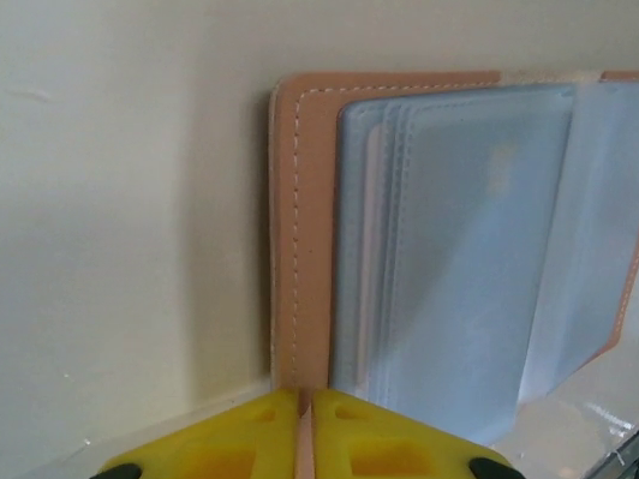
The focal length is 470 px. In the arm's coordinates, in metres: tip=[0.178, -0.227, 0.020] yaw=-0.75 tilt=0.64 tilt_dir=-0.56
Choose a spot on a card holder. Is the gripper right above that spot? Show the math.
Card holder: at (300, 226)
Going straight down, the gripper lands at: (288, 397)
Gap right in the image ≈ -0.001 m
Gap up in the image ≈ 0.040 m
Image right, in the arm's axes = (cos(yaw), sin(yaw)) = (cos(-0.75), sin(-0.75)) = (0.732, -0.682)
Image up, in the arm's axes = (-sin(yaw), cos(yaw)) = (0.682, 0.732)
Move = gap right × image right + gap up × image up = -0.001 × (0.732, -0.682) + 0.040 × (0.682, 0.732) = (0.027, 0.030) m
Target = tip + move = (0.178, -0.227) + (0.027, 0.030) = (0.205, -0.197) m
Distance to move = √(0.027² + 0.030²) = 0.040 m
Lined up (within 0.02 m)? 0.040 ≥ 0.02, so no
